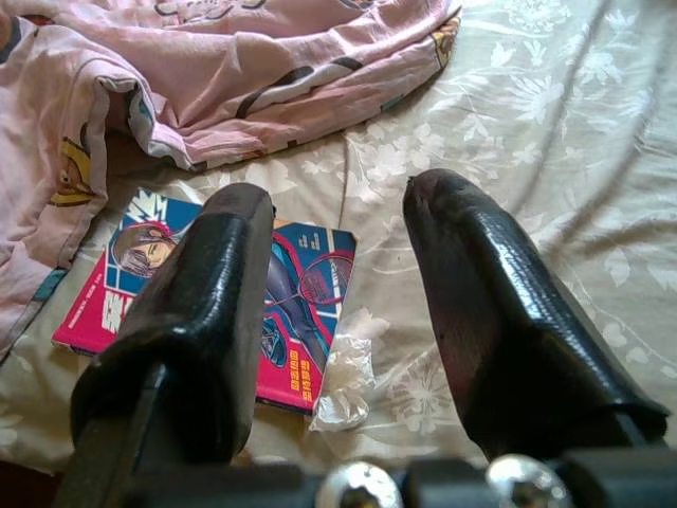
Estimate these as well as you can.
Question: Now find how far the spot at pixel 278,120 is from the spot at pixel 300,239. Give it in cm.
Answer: 14.3 cm or so.

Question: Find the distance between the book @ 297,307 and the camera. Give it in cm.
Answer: The book @ 297,307 sits about 34.2 cm away.

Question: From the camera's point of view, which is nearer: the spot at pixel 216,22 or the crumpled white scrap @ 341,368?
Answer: I'd say the crumpled white scrap @ 341,368.

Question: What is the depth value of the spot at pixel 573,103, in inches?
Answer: 19.0 in from the camera.

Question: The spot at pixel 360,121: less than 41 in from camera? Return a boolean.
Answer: True

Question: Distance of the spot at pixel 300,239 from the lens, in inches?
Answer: 14.6 in from the camera.

